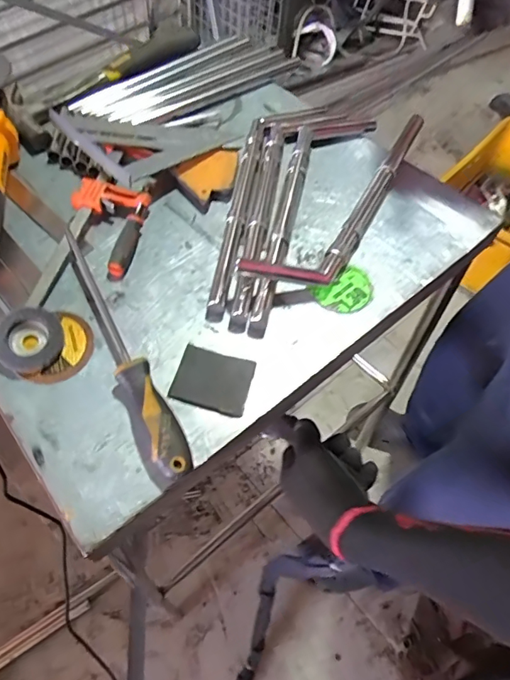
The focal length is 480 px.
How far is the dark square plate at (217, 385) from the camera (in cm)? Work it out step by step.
Edges: (176, 370), (248, 391)
Actual span parallel to the image plane ≈ 7.0 cm
Span in pixels = √((248 − 176)² + (391 − 370)²) = 75 px
Distance from the camera = focal length × actual span / span in pixels = 480 × 7.0 / 75 = 44.8 cm
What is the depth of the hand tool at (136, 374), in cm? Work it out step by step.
Edges: (67, 227), (175, 481)
Actual span parallel to the image plane ≈ 26.8 cm
Span in pixels = √((175 − 67)² + (481 − 227)²) = 276 px
Distance from the camera = focal length × actual span / span in pixels = 480 × 26.8 / 276 = 46.6 cm
